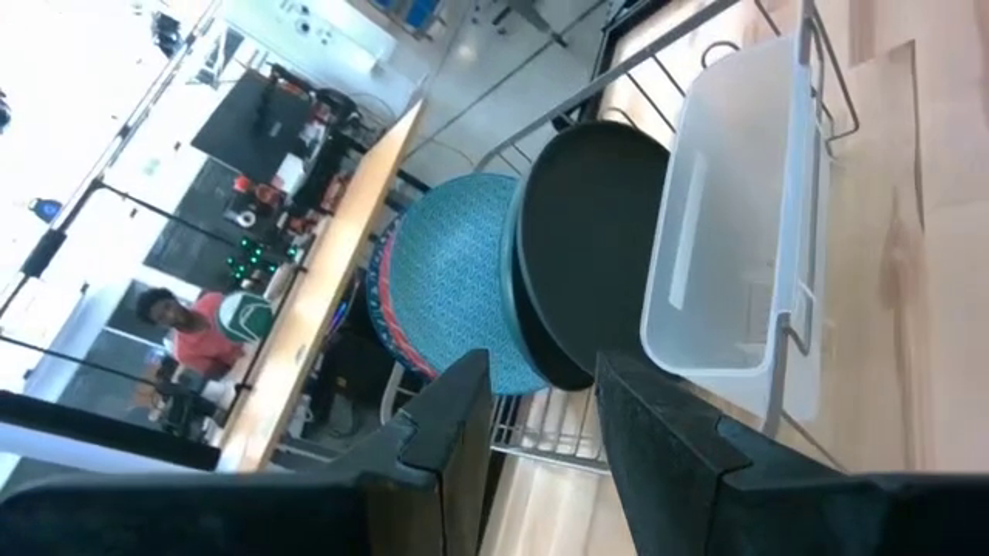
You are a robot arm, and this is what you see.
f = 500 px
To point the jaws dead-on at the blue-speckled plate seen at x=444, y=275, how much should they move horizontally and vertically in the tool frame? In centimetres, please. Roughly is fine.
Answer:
You'd move 6 centimetres to the left and 10 centimetres down.
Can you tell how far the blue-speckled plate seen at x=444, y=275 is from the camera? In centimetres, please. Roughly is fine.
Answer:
Somewhere near 46 centimetres.
